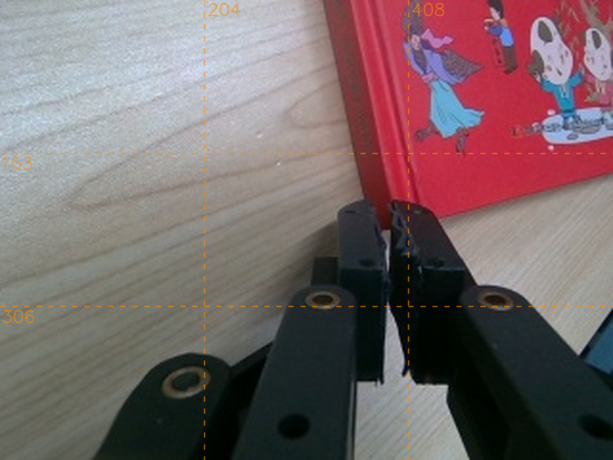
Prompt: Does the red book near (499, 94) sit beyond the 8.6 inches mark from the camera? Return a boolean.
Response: False

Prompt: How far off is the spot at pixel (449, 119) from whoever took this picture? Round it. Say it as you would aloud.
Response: Five inches

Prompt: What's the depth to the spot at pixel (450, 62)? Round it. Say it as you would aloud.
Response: Five inches

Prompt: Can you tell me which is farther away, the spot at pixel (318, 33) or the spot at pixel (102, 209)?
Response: The spot at pixel (318, 33)

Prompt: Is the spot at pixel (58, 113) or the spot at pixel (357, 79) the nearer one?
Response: The spot at pixel (58, 113)

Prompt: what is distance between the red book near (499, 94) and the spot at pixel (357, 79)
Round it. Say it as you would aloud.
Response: Two inches

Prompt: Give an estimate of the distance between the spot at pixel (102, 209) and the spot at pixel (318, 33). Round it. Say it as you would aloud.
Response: Three inches

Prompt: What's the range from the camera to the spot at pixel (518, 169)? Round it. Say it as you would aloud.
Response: Five inches

